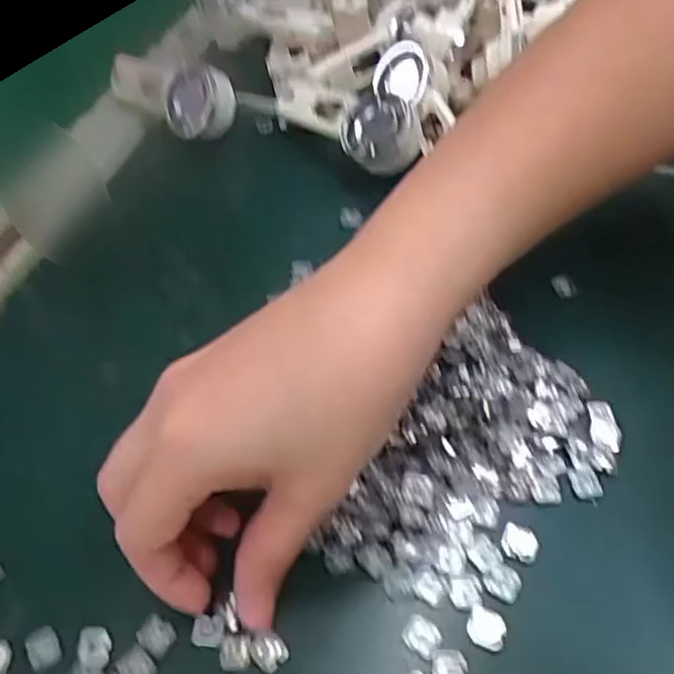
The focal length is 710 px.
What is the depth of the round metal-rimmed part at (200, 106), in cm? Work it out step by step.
Endpoints: (200, 64), (200, 139)
Physical size ≈ 4.4 cm
Size in the image = 139 − 64 = 75 px
Distance from the camera = focal length × physical size ÷ size in the image = 710 × 4.4 ÷ 75 = 41.7 cm
